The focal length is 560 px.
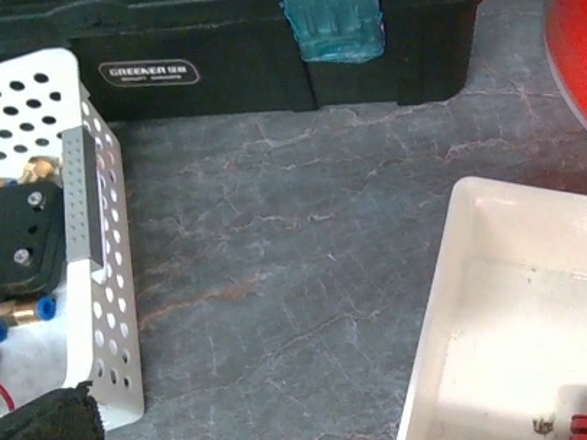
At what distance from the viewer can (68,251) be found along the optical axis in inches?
10.54

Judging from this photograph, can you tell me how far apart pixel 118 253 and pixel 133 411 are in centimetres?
9.0

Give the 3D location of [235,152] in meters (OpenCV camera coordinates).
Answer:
(-0.038, -0.045, 0.383)

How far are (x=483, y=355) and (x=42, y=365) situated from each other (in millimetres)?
246

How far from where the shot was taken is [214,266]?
346 millimetres

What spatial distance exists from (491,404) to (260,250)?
15.5cm

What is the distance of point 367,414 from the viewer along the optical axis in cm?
28.7

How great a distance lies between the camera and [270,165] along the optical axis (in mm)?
372

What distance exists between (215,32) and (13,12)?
4.22 inches

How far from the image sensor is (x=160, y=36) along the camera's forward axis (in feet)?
1.05

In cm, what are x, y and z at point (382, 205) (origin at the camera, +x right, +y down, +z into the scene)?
(5.4, -0.8, 34.1)

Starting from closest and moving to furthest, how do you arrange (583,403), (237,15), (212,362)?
(583,403) < (237,15) < (212,362)

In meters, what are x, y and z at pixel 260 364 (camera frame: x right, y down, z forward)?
(-0.018, 0.078, 0.312)

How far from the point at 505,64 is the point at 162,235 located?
9.92 inches

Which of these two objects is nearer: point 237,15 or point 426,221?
point 237,15

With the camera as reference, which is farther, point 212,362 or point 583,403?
point 212,362

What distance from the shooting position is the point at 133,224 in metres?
0.37

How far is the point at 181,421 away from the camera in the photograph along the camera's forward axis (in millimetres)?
306

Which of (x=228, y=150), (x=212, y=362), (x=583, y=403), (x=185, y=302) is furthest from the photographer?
(x=228, y=150)

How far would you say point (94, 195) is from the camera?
289mm

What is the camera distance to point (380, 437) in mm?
281

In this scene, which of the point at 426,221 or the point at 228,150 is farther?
the point at 228,150

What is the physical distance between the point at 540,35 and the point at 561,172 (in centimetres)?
11.1
